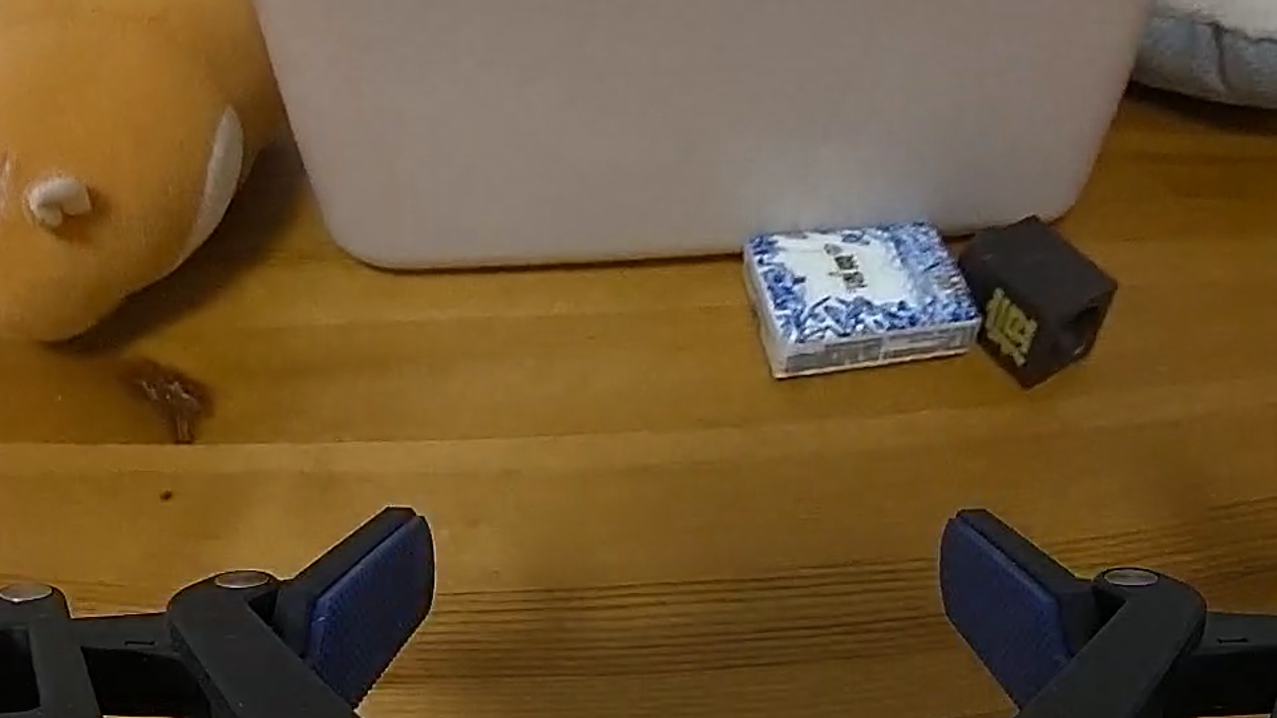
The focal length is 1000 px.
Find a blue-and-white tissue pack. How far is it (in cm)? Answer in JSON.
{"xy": [836, 297], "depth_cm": 29.1}
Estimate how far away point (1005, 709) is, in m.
0.219
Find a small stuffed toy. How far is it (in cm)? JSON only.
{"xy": [83, 140], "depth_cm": 24.5}
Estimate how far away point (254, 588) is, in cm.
9.7
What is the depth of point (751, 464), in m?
0.273
